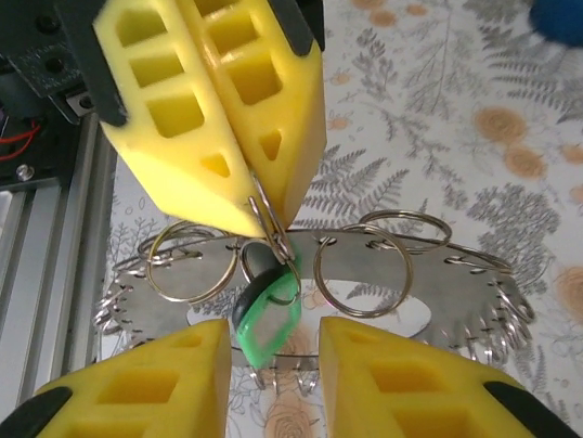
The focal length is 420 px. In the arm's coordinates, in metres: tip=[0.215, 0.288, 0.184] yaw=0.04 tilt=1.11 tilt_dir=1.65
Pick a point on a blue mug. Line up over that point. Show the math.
Blue mug: pixel (571, 12)
Going straight down, the gripper lands at: (277, 352)
Error right in the picture ~ 0.260 m
Error up in the picture ~ 0.310 m
Picture right, in the arm's axes = (cos(yaw), sin(yaw)) = (cos(0.04), sin(0.04)) = (0.999, 0.040)
Picture up, in the arm's axes = (-sin(yaw), cos(yaw)) = (-0.040, 0.999)
Move = error right * picture right + error up * picture up = 0.260 * (0.999, 0.040) + 0.310 * (-0.040, 0.999) = (0.247, 0.320) m
New position = tip + move = (0.215, 0.288) + (0.247, 0.320) = (0.462, 0.608) m
Length of the move = sqrt(0.247**2 + 0.320**2) = 0.404 m
Lined up before moving (within 0.02 m)? 0.404 >= 0.02, so no
